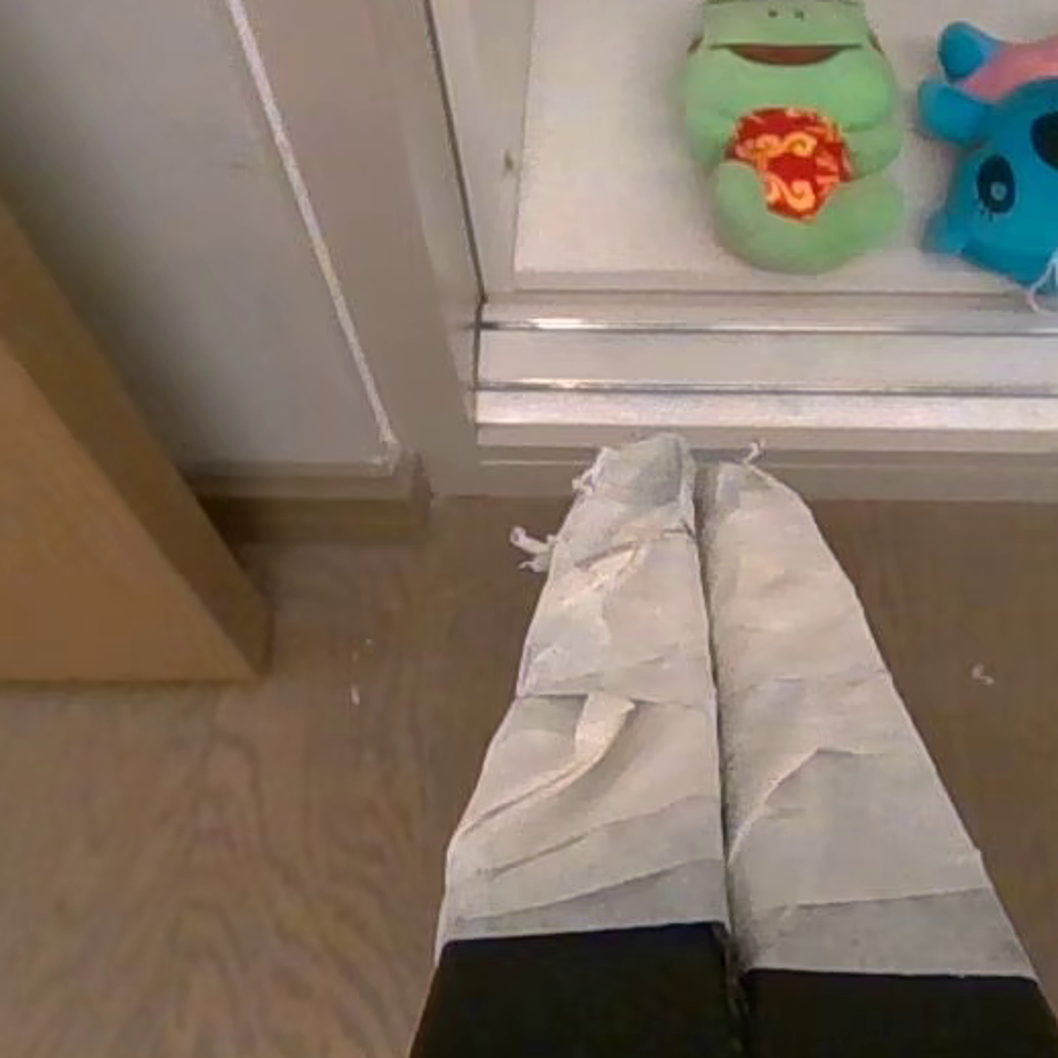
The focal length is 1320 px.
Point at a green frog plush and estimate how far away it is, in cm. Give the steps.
Pixel: (787, 72)
Edges: (792, 1), (792, 272)
Apparent span = 272 - 1 = 271 px
Real span: about 16.0 cm
Distance = focal length * real span / apparent span = 1320 * 16.0 / 271 = 77.9 cm
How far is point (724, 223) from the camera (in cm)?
76.1
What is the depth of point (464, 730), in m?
0.765
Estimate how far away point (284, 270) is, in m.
0.605
